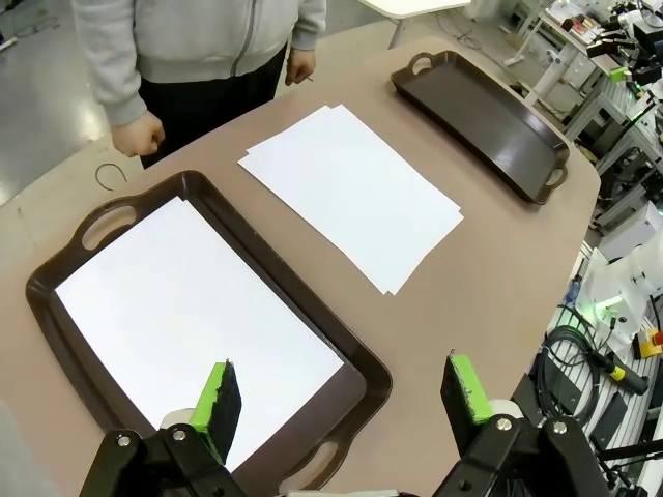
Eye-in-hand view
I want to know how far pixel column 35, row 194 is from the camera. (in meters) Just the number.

1.304

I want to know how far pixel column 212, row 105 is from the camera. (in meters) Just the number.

0.656

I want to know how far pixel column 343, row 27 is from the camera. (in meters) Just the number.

2.336

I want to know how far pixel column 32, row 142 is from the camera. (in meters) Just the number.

1.422

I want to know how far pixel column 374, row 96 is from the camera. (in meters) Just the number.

0.676

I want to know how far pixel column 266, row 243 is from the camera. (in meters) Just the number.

0.452

